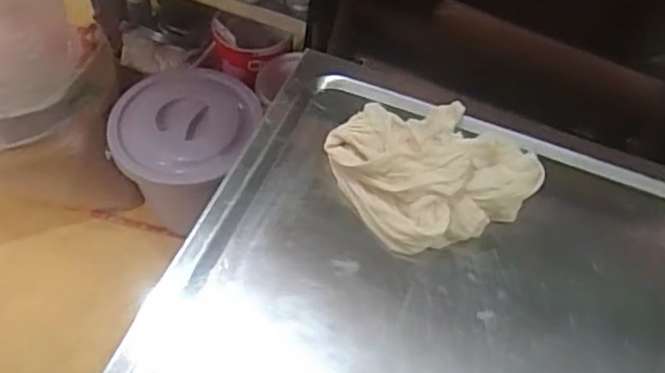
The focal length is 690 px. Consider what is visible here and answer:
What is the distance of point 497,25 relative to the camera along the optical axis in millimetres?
1181

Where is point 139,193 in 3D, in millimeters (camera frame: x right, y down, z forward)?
(-501, 17, 1777)

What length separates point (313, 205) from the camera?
0.811 m

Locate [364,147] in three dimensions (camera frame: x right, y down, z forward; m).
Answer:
(0.037, -0.046, 0.798)

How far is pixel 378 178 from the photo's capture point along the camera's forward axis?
78.4cm

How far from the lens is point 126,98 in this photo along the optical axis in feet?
5.372

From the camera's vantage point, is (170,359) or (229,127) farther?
(229,127)

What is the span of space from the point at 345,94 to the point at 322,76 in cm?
4.0

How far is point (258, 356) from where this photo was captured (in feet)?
2.309

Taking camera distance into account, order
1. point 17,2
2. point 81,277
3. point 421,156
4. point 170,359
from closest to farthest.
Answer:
point 170,359 < point 421,156 < point 17,2 < point 81,277

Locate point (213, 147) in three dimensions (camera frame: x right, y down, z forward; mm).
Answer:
(-268, -89, 1540)

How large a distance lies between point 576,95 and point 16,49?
1167 mm

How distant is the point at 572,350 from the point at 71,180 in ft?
4.534

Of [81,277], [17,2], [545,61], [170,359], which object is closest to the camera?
[170,359]

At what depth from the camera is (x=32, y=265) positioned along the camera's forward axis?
1660 millimetres

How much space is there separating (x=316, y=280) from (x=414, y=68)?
667mm

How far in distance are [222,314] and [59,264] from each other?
1.105 meters

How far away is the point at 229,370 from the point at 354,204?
0.765 ft

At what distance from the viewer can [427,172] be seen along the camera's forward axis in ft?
2.534

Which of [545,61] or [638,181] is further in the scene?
[545,61]

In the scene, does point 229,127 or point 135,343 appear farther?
point 229,127

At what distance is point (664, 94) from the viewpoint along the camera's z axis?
3.400ft

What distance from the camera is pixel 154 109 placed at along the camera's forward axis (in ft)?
5.268
